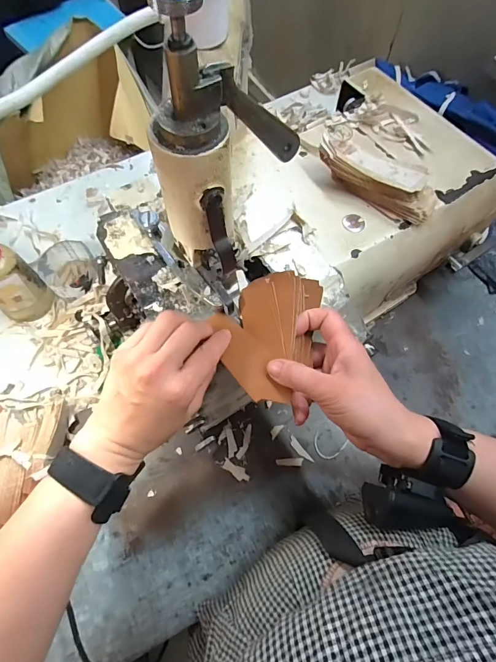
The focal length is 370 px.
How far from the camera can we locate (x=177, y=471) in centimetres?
42.2

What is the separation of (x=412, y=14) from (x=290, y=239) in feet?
1.835

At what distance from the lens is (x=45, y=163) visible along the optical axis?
1.100 metres

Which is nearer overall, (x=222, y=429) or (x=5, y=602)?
(x=5, y=602)

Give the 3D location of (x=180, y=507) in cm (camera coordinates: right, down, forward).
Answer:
(-7.5, 19.7, 40.9)

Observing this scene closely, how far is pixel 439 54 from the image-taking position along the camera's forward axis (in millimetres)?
621

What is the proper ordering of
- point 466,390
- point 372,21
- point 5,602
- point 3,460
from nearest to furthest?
point 5,602, point 3,460, point 466,390, point 372,21

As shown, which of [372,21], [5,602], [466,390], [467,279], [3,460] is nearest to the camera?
[5,602]

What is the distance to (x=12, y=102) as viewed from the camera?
0.216m

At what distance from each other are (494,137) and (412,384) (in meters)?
0.385

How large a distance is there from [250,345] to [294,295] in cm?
6.0

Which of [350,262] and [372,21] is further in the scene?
[372,21]

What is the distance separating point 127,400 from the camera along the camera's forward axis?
0.269 m

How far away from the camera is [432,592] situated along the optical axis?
0.189 meters

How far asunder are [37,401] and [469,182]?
573 millimetres

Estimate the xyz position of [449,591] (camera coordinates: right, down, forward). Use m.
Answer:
(0.103, 0.132, 0.186)

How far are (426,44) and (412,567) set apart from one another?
0.787 meters

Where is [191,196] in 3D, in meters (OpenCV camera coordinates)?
(-0.036, -0.086, 0.236)

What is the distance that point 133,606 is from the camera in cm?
36.9

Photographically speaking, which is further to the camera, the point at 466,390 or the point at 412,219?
the point at 466,390

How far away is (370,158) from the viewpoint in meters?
0.397

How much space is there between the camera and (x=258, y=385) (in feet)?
0.978

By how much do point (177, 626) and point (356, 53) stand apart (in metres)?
0.977
